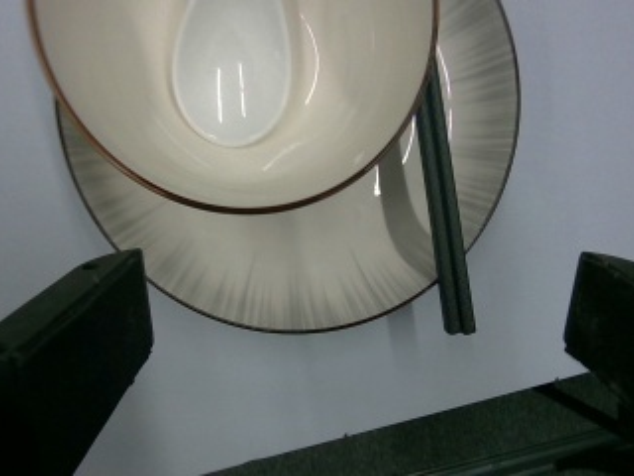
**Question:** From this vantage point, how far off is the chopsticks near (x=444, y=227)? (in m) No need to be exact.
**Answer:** 0.18

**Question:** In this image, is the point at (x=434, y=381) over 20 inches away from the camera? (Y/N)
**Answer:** N

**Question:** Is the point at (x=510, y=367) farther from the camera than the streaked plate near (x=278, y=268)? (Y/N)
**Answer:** Y

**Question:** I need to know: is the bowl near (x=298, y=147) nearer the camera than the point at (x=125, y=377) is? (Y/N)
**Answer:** N

